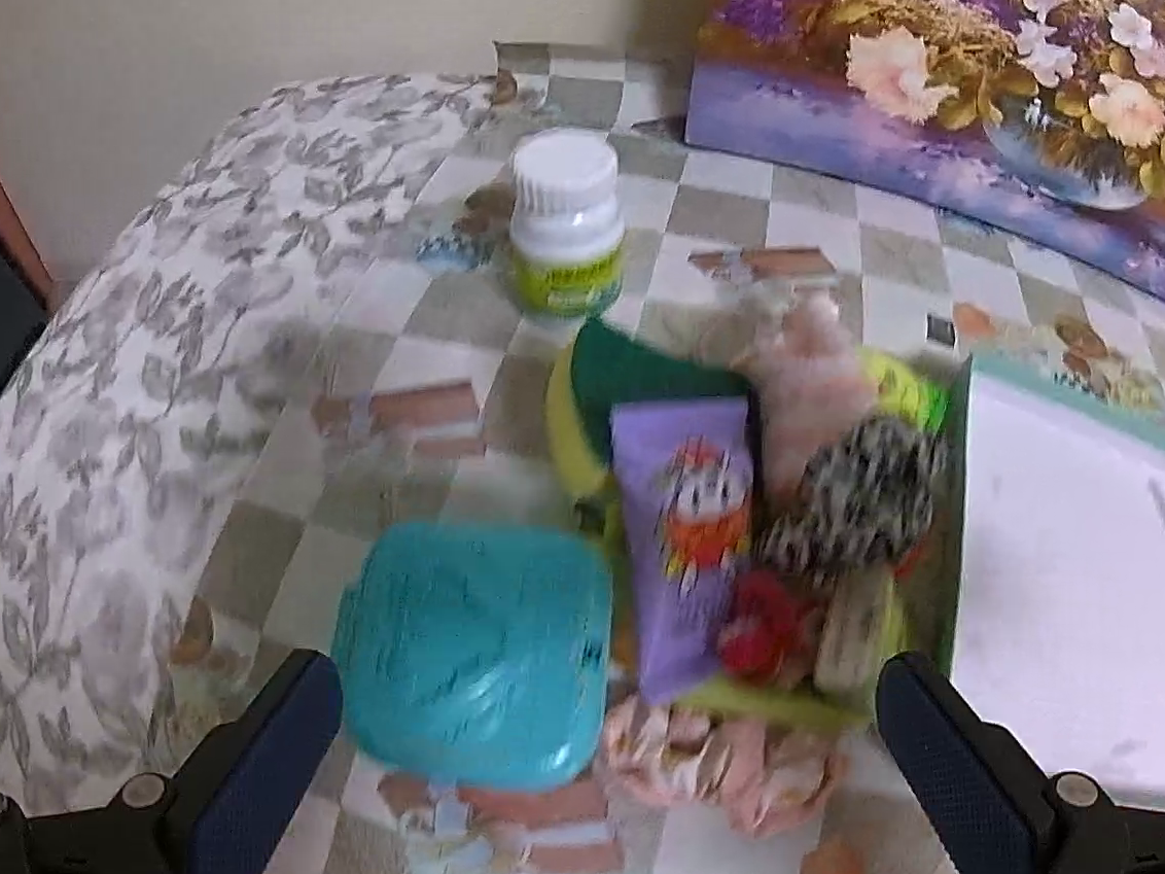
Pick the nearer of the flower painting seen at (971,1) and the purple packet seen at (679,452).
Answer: purple packet
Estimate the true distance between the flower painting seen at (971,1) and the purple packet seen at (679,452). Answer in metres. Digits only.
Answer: 0.423
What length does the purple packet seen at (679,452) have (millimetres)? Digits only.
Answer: 102
